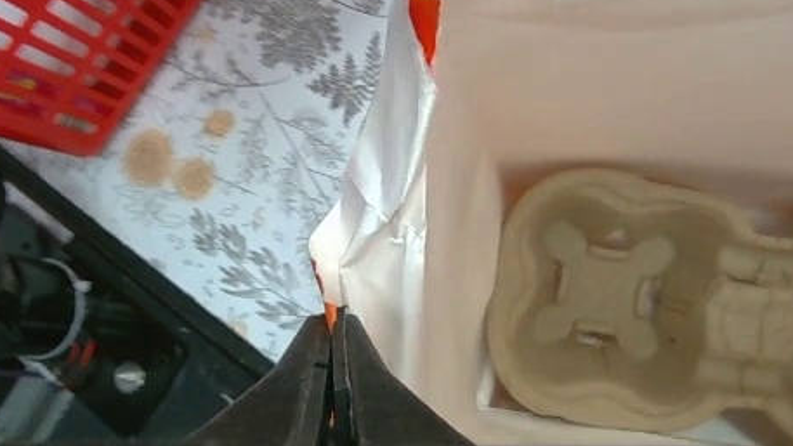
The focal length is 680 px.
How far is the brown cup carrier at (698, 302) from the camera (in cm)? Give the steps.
Actual size ≈ 9.0 cm
Endpoints: (686, 427), (709, 197)
Size in pixels = √((709 − 686)² + (427 − 197)²) = 231 px
Depth = focal length × actual size / size in pixels = 680 × 9.0 / 231 = 26.5 cm
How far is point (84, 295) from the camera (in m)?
0.437
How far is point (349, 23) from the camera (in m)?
0.420
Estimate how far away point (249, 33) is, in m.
0.445
